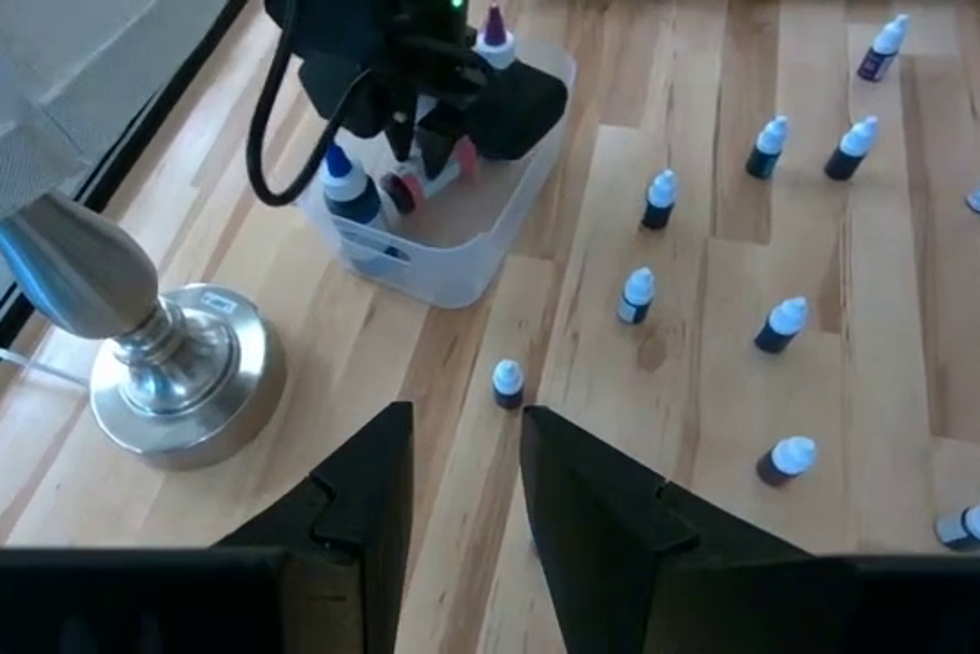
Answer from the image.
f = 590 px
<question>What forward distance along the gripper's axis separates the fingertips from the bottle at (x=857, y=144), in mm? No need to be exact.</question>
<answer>336 mm</answer>
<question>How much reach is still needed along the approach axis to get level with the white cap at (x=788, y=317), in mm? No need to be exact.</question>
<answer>235 mm</answer>
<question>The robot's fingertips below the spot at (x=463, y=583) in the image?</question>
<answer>no</answer>
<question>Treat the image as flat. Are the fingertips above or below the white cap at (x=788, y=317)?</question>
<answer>below</answer>
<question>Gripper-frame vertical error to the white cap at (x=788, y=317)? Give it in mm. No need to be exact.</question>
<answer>down: 54 mm</answer>
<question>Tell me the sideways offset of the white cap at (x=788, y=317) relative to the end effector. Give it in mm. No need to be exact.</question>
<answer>right: 207 mm</answer>
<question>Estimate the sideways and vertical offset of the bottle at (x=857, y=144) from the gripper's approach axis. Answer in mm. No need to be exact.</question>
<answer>right: 295 mm, up: 41 mm</answer>
